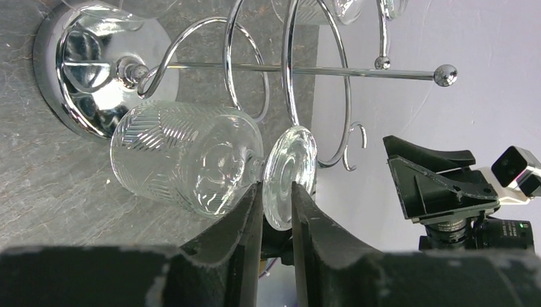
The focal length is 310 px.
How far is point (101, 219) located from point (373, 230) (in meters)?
0.70

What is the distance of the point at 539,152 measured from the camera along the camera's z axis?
0.62 metres

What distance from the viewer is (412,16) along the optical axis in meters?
0.70

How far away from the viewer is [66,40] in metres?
0.27

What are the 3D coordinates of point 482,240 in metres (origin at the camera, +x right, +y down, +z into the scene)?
(0.274, 0.112, 0.388)

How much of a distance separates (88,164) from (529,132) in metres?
0.79

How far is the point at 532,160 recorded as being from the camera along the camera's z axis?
345mm

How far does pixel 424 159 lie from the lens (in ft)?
1.24

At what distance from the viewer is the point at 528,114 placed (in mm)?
622

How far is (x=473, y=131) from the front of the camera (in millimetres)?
678

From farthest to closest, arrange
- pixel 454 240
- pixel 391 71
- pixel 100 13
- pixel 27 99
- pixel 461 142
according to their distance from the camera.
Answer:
pixel 461 142 → pixel 454 240 → pixel 100 13 → pixel 27 99 → pixel 391 71

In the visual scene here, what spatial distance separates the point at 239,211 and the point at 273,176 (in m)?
0.04

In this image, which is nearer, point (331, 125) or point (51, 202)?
point (51, 202)

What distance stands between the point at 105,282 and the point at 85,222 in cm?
34.0

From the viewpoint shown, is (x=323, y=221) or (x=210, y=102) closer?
(x=323, y=221)

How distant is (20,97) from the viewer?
0.846 feet

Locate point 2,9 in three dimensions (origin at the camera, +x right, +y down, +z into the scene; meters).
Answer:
(-0.203, -0.109, 0.240)

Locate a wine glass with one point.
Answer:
(188, 164)
